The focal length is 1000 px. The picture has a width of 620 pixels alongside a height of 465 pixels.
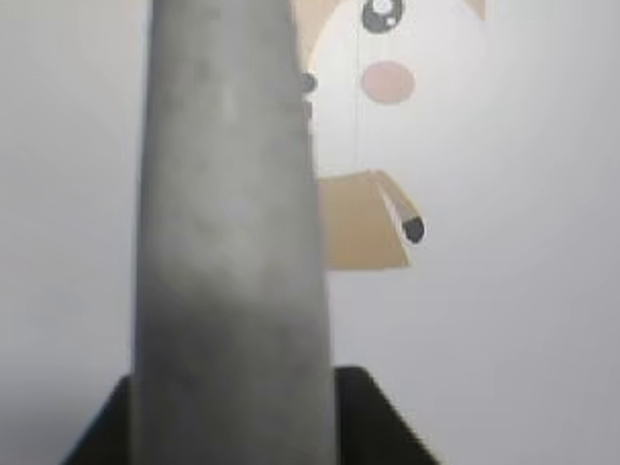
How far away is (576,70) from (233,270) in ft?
0.619

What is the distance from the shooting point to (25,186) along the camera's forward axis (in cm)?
24.1

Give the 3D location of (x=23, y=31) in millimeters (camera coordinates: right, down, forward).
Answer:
(-69, -49, 240)

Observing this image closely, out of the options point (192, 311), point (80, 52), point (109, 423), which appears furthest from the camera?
point (80, 52)

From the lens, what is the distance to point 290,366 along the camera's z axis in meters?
0.083

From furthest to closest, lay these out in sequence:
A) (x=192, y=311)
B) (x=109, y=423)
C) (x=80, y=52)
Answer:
(x=80, y=52)
(x=109, y=423)
(x=192, y=311)

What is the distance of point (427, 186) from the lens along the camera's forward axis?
0.248 meters

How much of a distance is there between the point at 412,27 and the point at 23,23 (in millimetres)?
95

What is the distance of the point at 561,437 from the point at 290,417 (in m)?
0.185

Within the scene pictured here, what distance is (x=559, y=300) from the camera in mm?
252

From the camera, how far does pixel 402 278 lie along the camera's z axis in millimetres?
248

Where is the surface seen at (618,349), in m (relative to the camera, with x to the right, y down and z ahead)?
(0.076, 0.029, 0.253)

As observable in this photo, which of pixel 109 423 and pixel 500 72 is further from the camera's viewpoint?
pixel 500 72

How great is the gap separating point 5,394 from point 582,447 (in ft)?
0.470

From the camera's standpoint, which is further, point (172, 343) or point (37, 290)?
point (37, 290)

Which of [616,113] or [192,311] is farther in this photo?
[616,113]

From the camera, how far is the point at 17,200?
0.791 ft

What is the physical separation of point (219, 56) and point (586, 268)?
0.186m

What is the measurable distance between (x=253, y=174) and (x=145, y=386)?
20 millimetres

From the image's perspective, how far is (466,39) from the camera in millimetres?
248

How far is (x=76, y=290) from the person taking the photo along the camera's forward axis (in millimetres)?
242

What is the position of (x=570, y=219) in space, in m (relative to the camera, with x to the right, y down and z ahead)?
(0.064, -0.003, 0.251)

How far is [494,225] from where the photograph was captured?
25.0 centimetres
